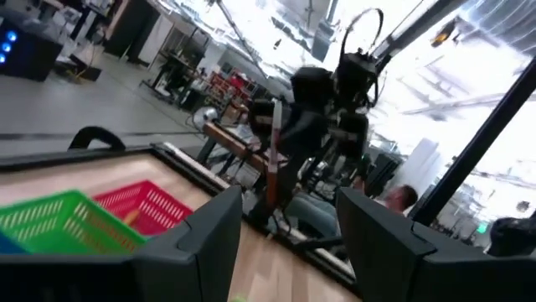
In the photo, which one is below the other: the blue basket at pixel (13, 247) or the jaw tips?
the blue basket at pixel (13, 247)
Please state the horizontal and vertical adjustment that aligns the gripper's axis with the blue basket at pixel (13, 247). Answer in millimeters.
left: 248 millimeters, then down: 111 millimeters
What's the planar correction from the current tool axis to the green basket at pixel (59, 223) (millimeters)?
left: 288 millimeters, then down: 151 millimeters
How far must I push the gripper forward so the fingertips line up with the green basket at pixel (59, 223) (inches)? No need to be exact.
around 8 inches
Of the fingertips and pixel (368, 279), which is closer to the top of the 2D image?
the fingertips
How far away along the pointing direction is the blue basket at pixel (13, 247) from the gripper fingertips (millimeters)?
around 108 millimeters
